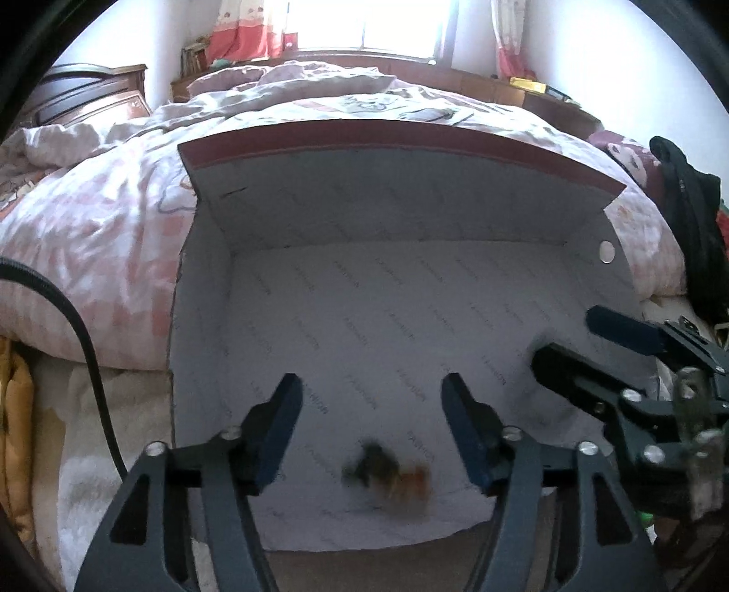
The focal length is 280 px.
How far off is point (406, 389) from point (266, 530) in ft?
0.368

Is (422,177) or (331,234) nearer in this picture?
(422,177)

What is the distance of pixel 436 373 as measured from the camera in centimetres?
15.0

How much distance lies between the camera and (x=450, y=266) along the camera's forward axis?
7.09 inches

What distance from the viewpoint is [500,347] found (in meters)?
0.161

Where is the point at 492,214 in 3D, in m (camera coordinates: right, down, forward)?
(0.080, -0.060, 0.165)

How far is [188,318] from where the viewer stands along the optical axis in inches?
4.20

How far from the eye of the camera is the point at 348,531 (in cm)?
10.8

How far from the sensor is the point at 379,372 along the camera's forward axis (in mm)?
148

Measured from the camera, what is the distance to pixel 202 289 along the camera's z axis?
0.403 feet

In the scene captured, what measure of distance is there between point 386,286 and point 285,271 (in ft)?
0.204

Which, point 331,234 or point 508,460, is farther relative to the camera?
point 331,234

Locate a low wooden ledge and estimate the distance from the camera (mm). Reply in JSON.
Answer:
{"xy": [482, 86], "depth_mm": 1618}

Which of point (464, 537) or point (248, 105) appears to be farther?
point (248, 105)

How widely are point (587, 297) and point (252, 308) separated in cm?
25.4

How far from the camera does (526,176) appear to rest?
0.430 feet

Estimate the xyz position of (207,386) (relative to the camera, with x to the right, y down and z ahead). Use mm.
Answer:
(-79, 40, 116)

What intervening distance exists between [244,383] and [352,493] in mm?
82
